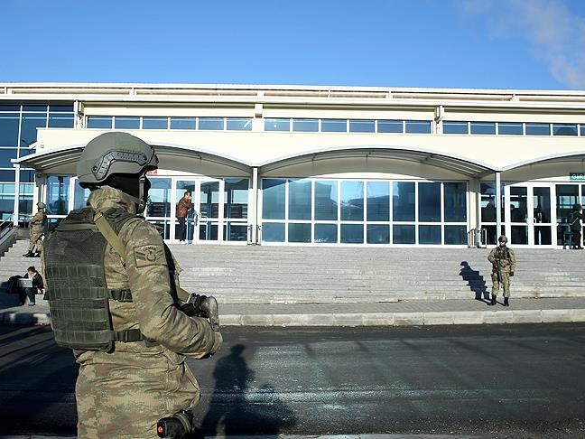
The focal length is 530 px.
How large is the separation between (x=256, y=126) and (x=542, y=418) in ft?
69.8

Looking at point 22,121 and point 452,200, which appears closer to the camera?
point 452,200

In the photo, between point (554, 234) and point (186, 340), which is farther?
point (554, 234)

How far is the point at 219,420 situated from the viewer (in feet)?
16.3

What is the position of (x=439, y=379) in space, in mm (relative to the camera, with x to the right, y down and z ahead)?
(1800, 1964, 6366)

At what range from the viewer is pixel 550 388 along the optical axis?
584 cm

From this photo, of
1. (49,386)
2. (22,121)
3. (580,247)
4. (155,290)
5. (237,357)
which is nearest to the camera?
(155,290)

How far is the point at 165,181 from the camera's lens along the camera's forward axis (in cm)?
2092

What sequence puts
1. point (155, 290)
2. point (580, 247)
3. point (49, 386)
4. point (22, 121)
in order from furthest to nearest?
point (22, 121)
point (580, 247)
point (49, 386)
point (155, 290)

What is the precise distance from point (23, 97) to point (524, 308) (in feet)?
79.0

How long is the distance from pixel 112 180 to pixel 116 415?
1061 millimetres

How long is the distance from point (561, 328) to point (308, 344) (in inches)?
217

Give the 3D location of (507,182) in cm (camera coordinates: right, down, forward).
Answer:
(867, -147, 2077)

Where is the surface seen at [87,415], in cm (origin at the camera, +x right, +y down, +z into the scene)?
(-90, 86, 236)

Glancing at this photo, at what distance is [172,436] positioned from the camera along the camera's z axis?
2149 mm

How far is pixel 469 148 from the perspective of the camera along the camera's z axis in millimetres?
20987

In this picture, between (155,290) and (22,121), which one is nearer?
(155,290)

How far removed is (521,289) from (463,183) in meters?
7.11

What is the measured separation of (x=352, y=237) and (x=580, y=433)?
16336 mm

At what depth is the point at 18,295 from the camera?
14.6 m

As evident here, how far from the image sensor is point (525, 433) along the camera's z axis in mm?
4481

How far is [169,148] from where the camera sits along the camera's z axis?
19365 mm

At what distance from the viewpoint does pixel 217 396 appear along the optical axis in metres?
5.73
